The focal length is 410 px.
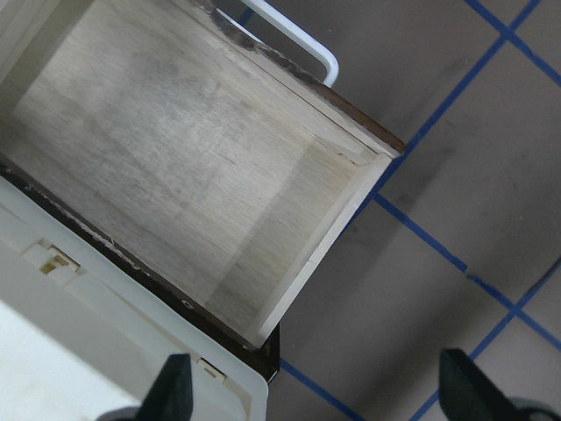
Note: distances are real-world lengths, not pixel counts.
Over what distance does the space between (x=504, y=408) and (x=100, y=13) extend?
0.40 metres

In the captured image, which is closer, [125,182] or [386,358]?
[125,182]

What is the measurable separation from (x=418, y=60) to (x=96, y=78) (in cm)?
34.5

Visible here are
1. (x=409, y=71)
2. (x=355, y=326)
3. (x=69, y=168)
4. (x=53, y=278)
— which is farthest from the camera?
(x=355, y=326)

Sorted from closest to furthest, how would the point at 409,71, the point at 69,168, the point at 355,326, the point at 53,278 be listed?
the point at 53,278, the point at 69,168, the point at 409,71, the point at 355,326

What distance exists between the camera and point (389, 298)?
1.668 ft

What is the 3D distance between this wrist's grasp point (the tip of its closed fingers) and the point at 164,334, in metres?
0.14

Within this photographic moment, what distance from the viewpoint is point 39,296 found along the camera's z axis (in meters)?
0.21

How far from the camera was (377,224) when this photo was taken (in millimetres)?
496

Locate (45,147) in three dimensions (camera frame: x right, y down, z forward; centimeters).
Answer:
(-21.7, -5.4, 36.4)

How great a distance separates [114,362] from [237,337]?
109 millimetres

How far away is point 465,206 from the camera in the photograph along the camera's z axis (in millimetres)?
494

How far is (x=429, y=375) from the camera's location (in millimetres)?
523

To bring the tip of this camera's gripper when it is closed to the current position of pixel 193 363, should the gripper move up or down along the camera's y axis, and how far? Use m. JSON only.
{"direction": "down", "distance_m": 0.038}

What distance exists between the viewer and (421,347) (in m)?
0.52

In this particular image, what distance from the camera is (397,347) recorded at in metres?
0.52

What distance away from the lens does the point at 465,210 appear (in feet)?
1.62

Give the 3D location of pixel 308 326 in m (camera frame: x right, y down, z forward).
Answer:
(0.029, 0.150, 0.512)

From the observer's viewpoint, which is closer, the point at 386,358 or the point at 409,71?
the point at 409,71

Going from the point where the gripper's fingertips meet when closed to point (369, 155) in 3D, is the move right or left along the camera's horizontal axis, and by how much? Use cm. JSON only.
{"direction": "right", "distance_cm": 6.1}

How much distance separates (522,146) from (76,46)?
49.1 centimetres

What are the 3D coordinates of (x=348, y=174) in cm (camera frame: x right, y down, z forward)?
(5.7, -3.0, 37.2)

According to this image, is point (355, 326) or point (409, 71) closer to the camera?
point (409, 71)

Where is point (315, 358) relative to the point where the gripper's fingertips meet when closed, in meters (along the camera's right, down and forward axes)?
(0.027, 0.132, 0.358)

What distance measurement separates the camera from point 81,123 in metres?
0.36

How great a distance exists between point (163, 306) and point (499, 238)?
1.350 feet

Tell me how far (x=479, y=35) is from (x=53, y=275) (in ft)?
1.61
